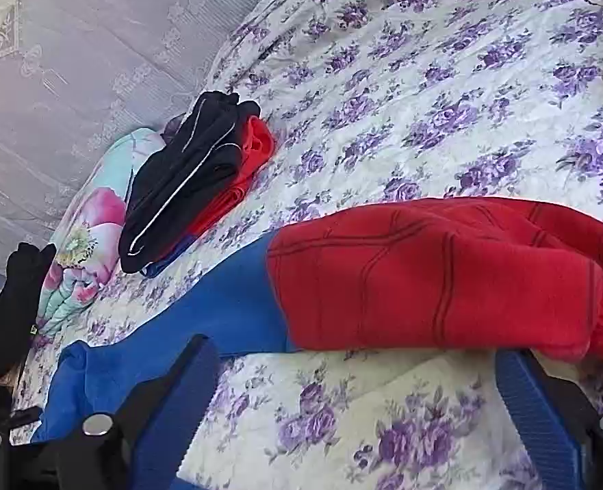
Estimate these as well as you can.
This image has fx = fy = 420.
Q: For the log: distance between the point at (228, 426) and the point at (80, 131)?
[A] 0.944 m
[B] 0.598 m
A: [A]
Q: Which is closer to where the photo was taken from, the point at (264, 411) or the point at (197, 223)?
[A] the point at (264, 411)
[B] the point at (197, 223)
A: [A]
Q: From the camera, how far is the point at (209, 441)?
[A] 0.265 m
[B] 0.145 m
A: [A]
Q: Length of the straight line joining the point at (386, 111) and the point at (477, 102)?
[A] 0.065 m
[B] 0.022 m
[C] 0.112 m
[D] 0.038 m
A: [C]
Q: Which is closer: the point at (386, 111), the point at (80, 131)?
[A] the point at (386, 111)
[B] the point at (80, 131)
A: [A]
